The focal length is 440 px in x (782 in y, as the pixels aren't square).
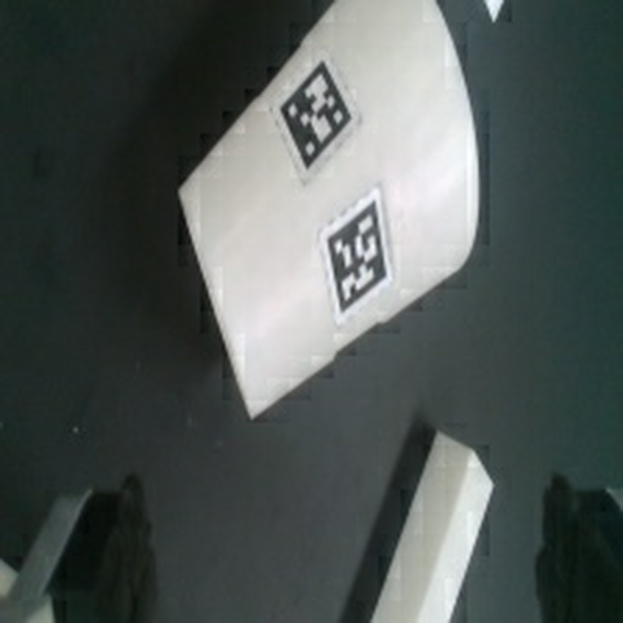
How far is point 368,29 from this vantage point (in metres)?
0.167

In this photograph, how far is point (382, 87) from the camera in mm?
162

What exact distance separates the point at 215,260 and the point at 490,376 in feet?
0.680

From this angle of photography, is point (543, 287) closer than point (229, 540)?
No

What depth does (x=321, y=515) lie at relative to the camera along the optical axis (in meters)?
0.240

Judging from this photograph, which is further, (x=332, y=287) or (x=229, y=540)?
(x=229, y=540)

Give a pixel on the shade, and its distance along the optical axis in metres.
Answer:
(335, 201), 0.160 metres

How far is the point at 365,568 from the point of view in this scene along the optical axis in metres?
0.254

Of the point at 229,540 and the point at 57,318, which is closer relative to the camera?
the point at 57,318

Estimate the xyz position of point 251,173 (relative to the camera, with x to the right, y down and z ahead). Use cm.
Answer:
(-2.4, -2.8, 16.2)

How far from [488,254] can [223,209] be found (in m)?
0.195

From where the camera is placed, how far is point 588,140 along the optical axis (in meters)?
0.330

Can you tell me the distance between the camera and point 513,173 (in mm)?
297

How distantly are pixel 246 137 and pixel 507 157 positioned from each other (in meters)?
0.201

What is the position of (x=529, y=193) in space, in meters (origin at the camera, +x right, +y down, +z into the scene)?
(0.147, -0.044, 0.304)

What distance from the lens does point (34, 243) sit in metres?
0.179

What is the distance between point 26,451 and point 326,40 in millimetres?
153

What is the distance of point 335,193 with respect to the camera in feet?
0.525
